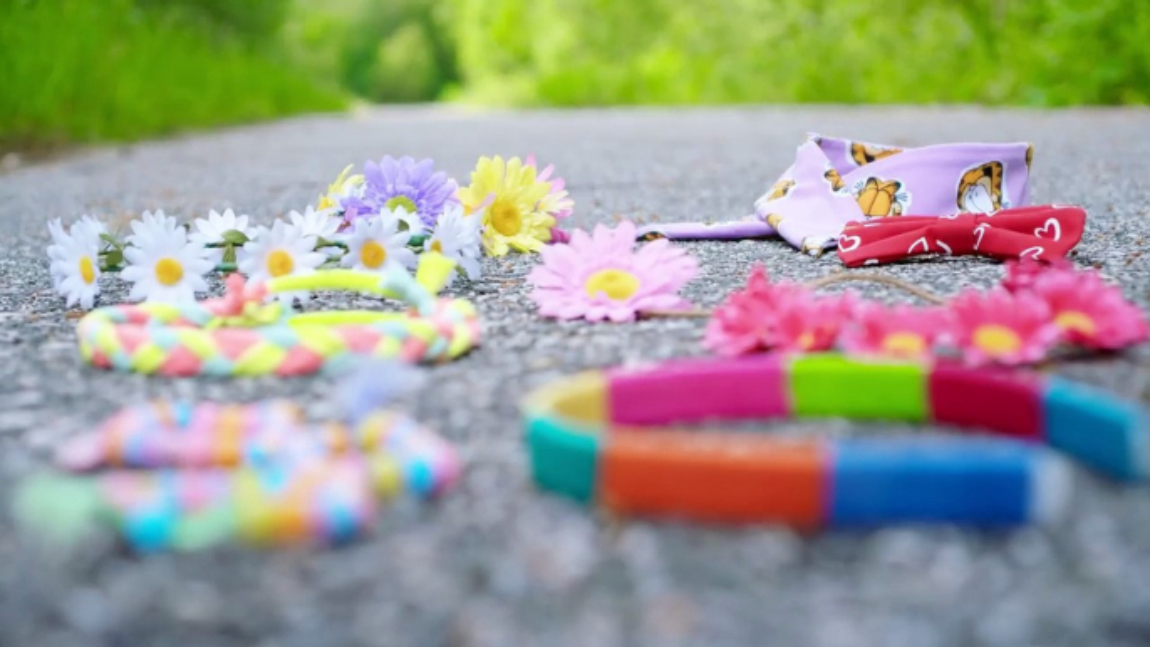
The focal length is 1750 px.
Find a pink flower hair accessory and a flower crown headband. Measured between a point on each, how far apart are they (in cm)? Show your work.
Pink flower hair accessory: at (611, 277), depth: about 62.0 cm
Flower crown headband: at (324, 232), depth: about 65.7 cm
Gap across the image: about 10.8 cm
Depth gap = 65.7 - 62.0 = 3.7 cm
Distance = sqrt(gap across the image^2 + depth gap^2) = sqrt(10.8^2 + 3.7^2) = 11.4 cm
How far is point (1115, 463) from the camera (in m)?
0.451
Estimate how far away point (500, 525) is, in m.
0.441
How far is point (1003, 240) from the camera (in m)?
0.706
